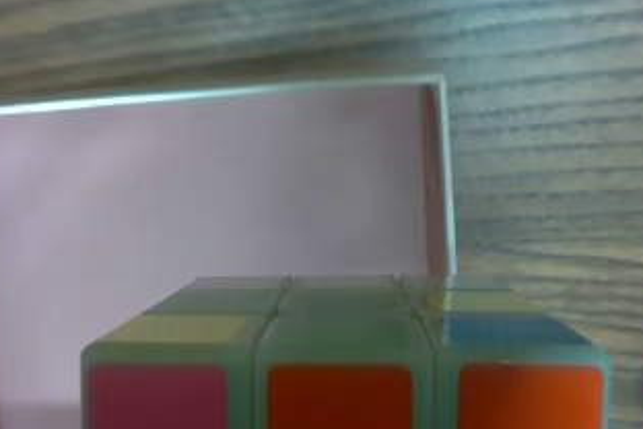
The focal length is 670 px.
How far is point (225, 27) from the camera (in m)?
0.24
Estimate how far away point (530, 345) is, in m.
0.07
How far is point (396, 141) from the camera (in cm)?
24.3
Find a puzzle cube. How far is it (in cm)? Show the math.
Position in the image: (167, 368)
Endpoints: (85, 416), (250, 416)
Span in pixels = 250 - 85 = 165 px
Real span ≈ 1.7 cm
Distance = focal length × real span / span in pixels = 670 × 1.7 / 165 = 6.9 cm
